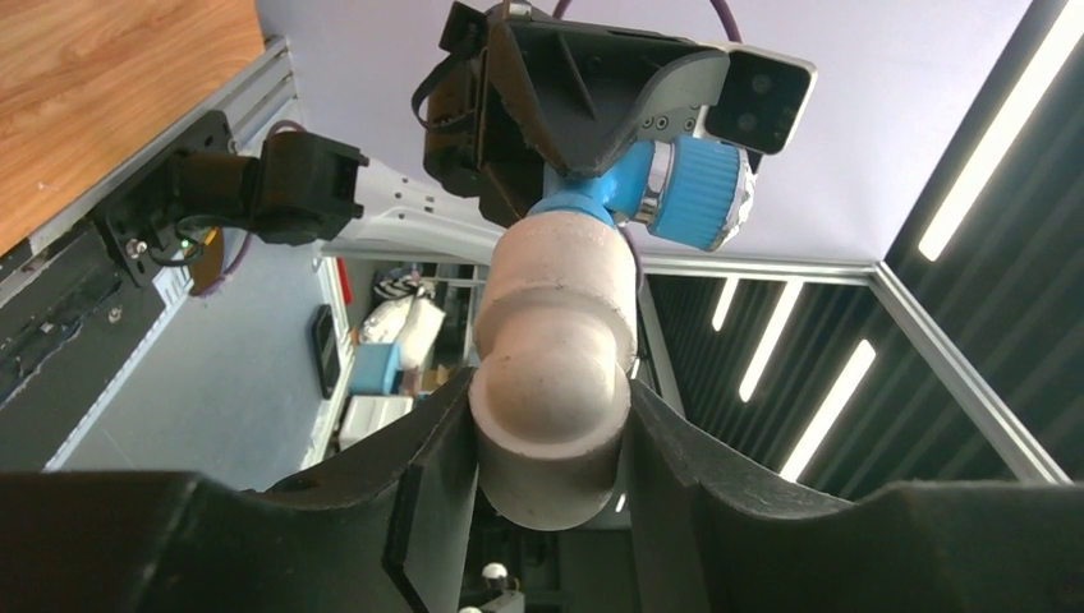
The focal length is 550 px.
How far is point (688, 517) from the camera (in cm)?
6.9
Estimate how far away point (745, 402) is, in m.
3.978
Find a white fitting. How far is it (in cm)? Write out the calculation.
Location: (555, 326)
Edges: (537, 529), (567, 212)
Apparent span = √((567 − 537)² + (529 − 212)²) = 318 px
Physical span ≈ 7.1 cm
Depth = focal length × physical span ÷ apparent span = 550 × 7.1 ÷ 318 = 12.3 cm
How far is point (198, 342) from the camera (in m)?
0.510
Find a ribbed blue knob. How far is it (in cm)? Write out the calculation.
Location: (706, 184)
Edges: (688, 244), (717, 142)
Apparent span = √((717 − 688)² + (244 − 142)²) = 106 px
Physical span ≈ 3.6 cm
Depth = focal length × physical span ÷ apparent span = 550 × 3.6 ÷ 106 = 18.7 cm
